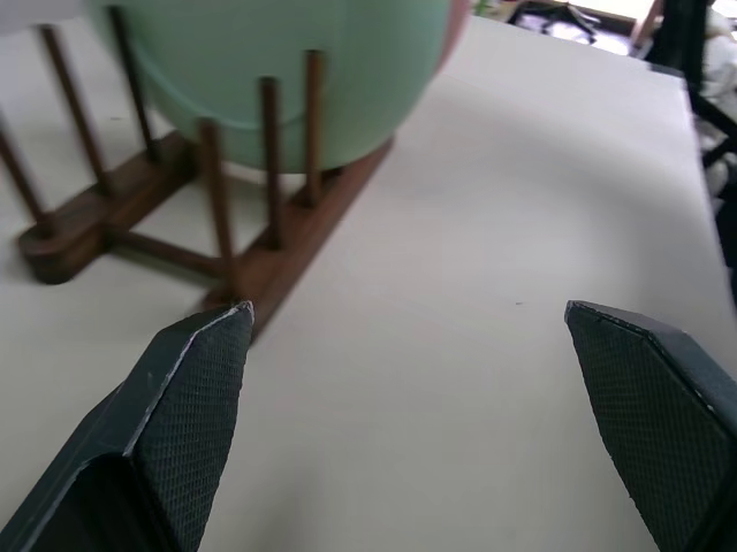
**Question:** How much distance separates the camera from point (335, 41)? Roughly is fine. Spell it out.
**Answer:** One hundred ninety-six millimetres.

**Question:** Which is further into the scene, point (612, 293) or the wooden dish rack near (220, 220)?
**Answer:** Point (612, 293).

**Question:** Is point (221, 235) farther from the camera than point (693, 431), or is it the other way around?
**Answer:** Point (221, 235).

